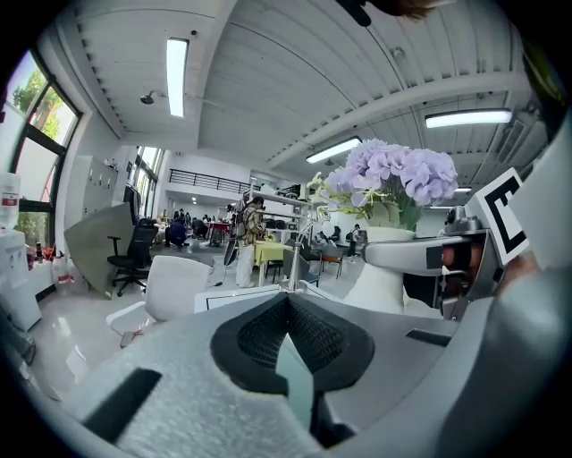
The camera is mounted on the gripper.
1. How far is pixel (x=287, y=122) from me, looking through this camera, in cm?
Somewhere near 195.3 cm.
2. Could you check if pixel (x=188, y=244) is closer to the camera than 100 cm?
No
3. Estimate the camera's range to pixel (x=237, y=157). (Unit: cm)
The camera is 304.7 cm from pixel (x=237, y=157).
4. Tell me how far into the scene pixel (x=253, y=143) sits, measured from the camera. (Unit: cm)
Close to 262.6 cm.
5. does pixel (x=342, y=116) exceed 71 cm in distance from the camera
Yes
